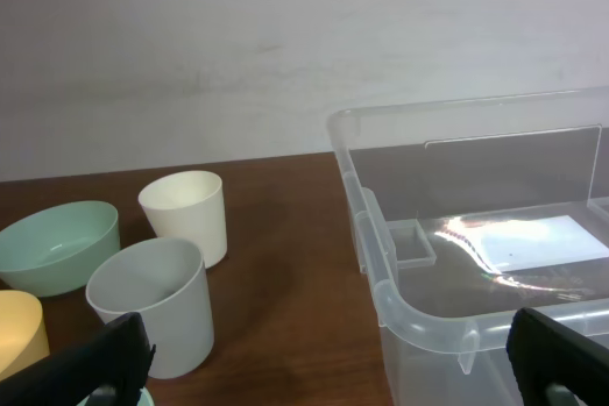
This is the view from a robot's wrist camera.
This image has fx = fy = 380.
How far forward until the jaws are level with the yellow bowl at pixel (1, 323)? 15.5 centimetres
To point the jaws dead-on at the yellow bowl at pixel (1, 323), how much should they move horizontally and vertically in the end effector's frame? 26.8 centimetres left; 15.2 centimetres down
